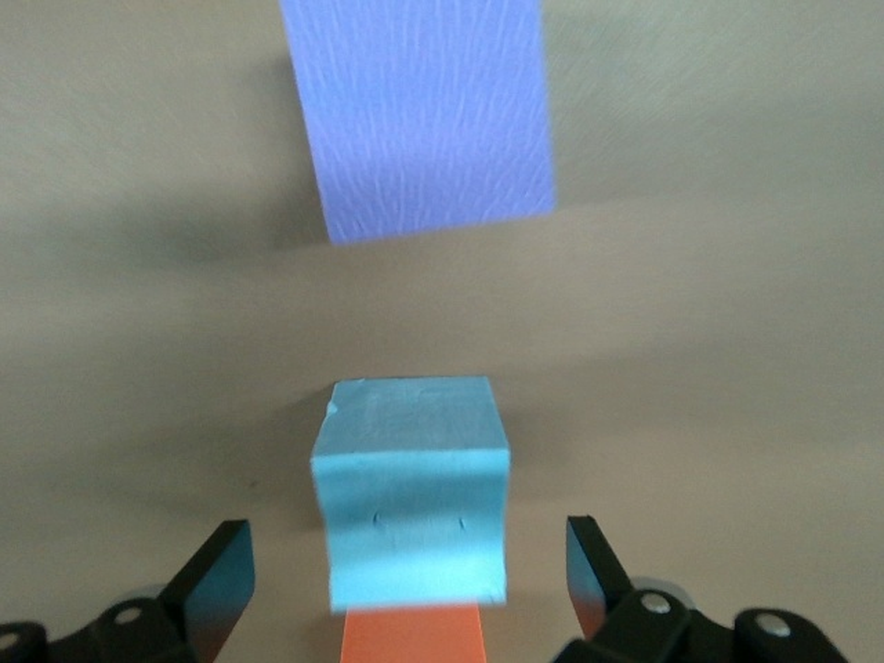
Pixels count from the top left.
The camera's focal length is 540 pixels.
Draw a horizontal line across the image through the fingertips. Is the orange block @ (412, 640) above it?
nope
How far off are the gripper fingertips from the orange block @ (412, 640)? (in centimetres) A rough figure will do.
10cm
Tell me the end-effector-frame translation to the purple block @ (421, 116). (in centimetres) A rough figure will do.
1cm right, 11cm up and 3cm back
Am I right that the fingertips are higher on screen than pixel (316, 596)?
yep
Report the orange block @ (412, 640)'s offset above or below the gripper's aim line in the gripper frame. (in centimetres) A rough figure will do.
8cm down
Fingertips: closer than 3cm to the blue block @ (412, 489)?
yep
